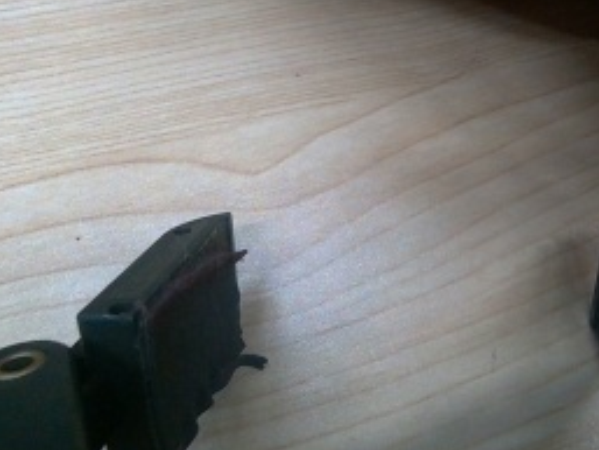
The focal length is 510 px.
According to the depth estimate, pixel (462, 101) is 12.4 centimeters from the camera.
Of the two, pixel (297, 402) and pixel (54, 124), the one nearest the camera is pixel (297, 402).
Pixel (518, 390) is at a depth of 9.2 centimeters.
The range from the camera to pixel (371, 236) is 11.0 centimeters.
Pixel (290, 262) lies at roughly 10.9 centimeters from the camera.
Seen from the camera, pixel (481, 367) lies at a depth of 9.4 centimeters.
